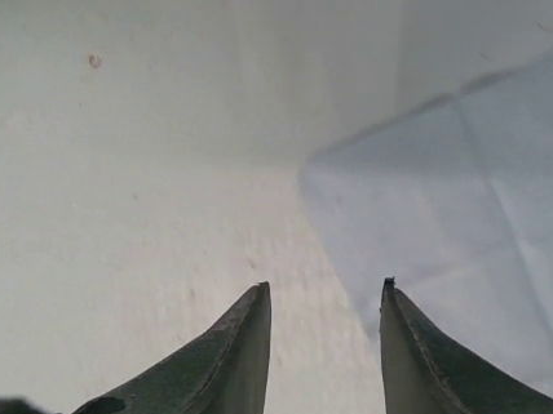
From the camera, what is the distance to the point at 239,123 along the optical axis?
0.620 feet

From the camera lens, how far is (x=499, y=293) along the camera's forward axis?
0.190m

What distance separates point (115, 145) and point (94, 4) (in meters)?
0.045

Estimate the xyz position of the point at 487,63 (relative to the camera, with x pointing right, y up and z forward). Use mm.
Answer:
(65, 44, 168)

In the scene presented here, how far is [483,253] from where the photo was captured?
186 mm

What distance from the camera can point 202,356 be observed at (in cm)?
9.7

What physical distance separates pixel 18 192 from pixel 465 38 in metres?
0.164

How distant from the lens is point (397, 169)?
7.22 inches

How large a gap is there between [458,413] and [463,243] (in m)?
0.126

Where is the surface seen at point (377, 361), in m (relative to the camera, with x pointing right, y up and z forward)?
(0.039, -0.059, 0.207)

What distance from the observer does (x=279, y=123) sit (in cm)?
18.6

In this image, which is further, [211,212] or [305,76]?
[211,212]

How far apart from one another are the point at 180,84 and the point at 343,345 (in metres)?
0.110

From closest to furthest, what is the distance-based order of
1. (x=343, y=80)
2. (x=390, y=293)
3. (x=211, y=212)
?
(x=390, y=293) → (x=343, y=80) → (x=211, y=212)

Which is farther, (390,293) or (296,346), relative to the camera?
(296,346)

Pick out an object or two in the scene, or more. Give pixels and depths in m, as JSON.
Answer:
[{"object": "blue-grey cloth", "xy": [540, 173], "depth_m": 0.175}]

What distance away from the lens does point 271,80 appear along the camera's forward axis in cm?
18.3

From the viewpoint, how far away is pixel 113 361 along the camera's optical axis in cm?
22.9
